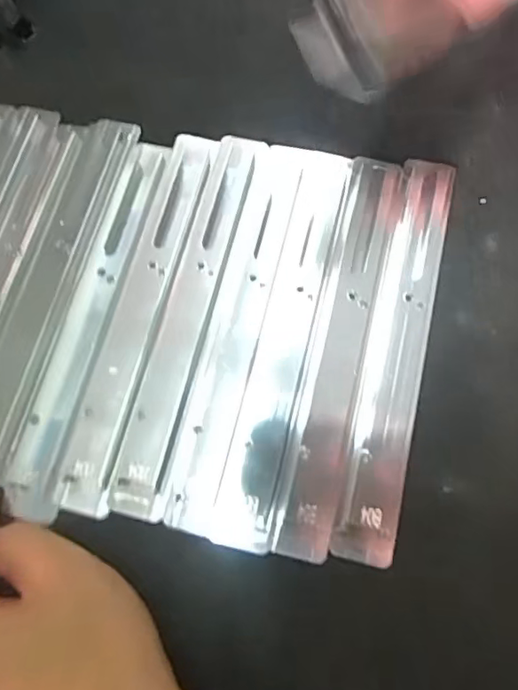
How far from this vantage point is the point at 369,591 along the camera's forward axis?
0.250 meters

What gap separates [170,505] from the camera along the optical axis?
0.836 feet

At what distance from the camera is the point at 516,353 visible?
0.273m

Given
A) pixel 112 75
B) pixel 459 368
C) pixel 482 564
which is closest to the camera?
pixel 482 564

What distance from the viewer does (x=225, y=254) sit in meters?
0.283

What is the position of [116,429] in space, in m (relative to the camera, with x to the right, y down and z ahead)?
(-0.067, 0.040, 0.259)

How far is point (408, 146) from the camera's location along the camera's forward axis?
304 mm

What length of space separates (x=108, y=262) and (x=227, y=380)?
0.089m

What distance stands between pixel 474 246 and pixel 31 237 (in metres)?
0.238

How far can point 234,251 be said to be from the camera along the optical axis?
28.4 centimetres

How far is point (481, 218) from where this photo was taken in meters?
0.291

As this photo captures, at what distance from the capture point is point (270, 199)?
295 millimetres

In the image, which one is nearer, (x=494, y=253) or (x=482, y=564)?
(x=482, y=564)

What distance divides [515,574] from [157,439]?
0.173m

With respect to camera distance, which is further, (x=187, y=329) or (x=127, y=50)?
(x=127, y=50)

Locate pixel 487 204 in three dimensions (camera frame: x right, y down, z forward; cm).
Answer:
(12.4, -7.7, 29.2)

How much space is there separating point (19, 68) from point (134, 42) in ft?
0.243

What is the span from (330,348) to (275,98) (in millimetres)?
164

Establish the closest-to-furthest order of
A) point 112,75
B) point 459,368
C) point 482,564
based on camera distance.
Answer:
point 482,564
point 459,368
point 112,75

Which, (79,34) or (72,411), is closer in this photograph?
(72,411)

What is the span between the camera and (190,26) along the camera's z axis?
0.348 meters

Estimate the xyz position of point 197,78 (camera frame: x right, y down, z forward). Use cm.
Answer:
(-3.9, -16.8, 33.8)

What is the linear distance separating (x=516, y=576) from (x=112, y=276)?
0.239 m
